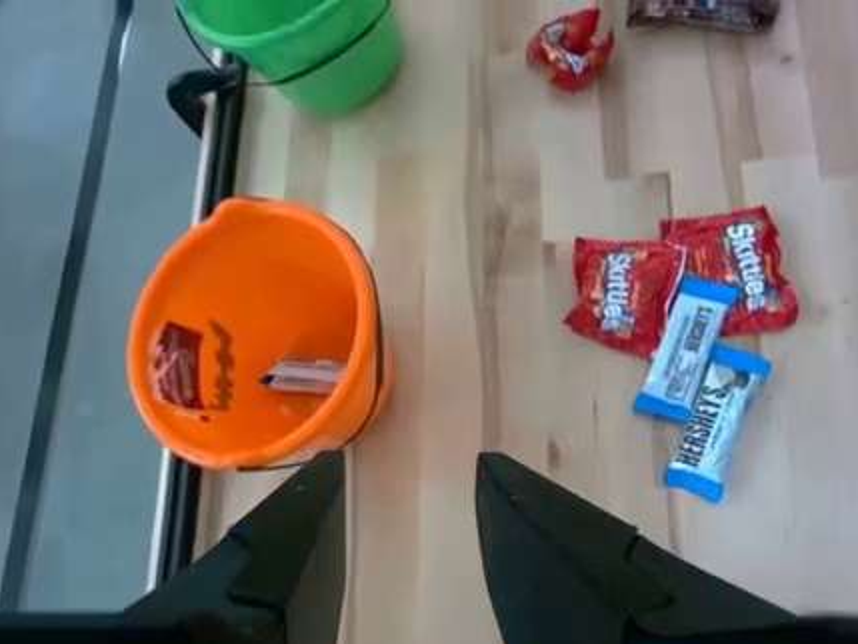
The breadth of the red candy packet @ 625,271 is about 0.064 m.
The depth of the shiny red candy bag @ 563,49 is 0.482 m.
